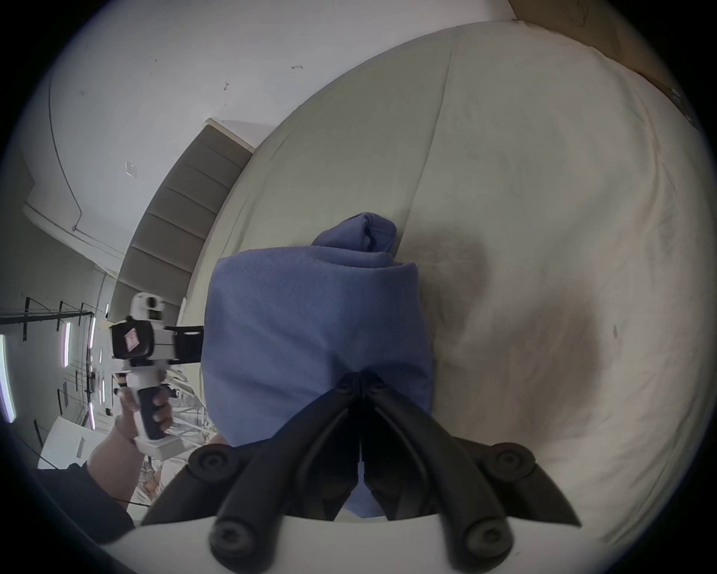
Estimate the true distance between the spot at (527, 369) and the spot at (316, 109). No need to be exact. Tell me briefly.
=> approx 27 in
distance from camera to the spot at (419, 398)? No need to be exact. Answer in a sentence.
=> The depth is 4 in.
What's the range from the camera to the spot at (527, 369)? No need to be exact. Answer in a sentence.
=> Its depth is about 3 in.
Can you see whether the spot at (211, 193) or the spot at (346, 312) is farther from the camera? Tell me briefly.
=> The spot at (211, 193), by depth.
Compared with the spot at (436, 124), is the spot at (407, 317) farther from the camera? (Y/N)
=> N
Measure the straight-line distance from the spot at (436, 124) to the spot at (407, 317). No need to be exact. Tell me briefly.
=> Best guess: 7 in.
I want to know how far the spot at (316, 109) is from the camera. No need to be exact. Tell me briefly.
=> 18 in or so.
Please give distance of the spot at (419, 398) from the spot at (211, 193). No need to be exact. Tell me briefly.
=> About 47 in apart.
